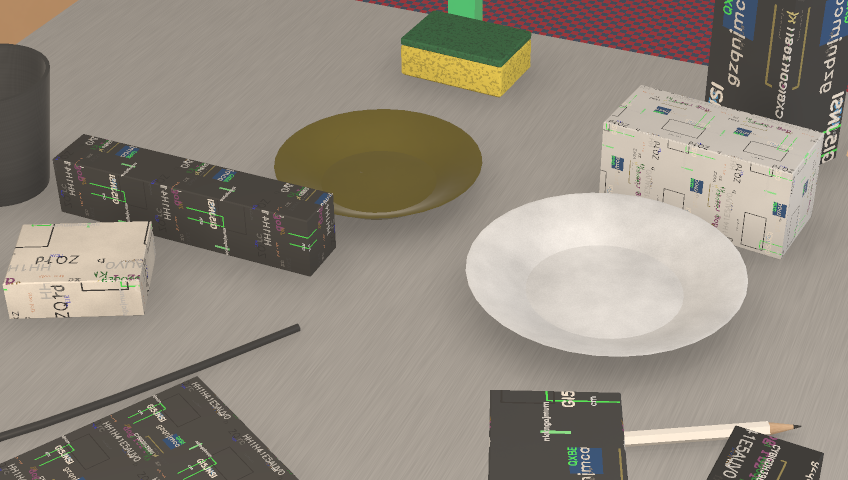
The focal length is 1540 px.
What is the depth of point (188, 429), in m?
0.829
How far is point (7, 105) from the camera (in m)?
1.045
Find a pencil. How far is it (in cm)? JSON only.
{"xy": [699, 433], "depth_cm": 88.0}
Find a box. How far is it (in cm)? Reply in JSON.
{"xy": [714, 166], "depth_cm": 102.2}
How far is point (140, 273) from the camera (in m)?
0.981
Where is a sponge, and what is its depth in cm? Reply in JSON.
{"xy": [466, 53], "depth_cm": 121.2}
